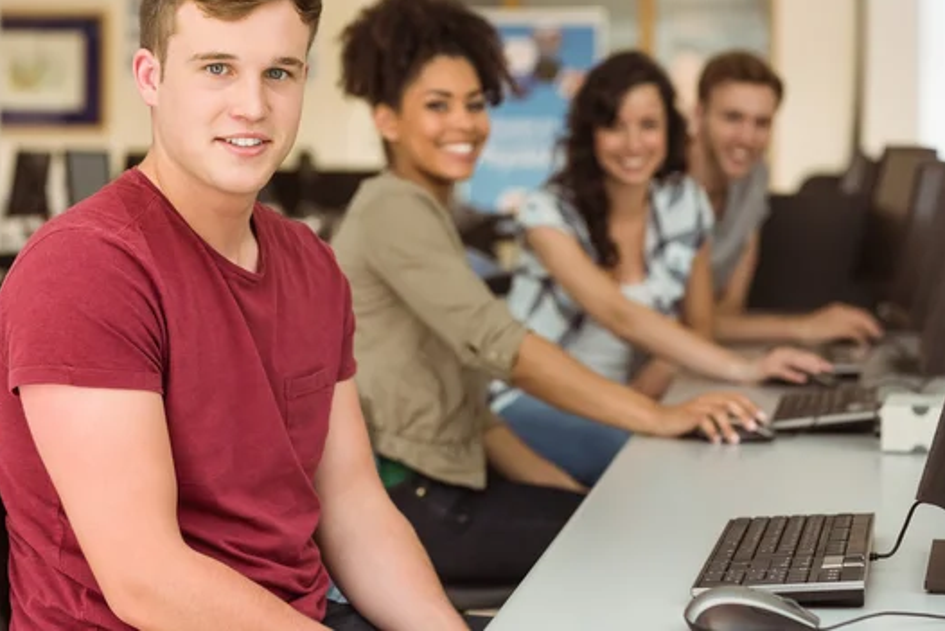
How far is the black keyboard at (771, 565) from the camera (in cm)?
162.3
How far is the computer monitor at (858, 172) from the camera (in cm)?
469.9
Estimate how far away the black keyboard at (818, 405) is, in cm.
257.8
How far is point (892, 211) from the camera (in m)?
3.72
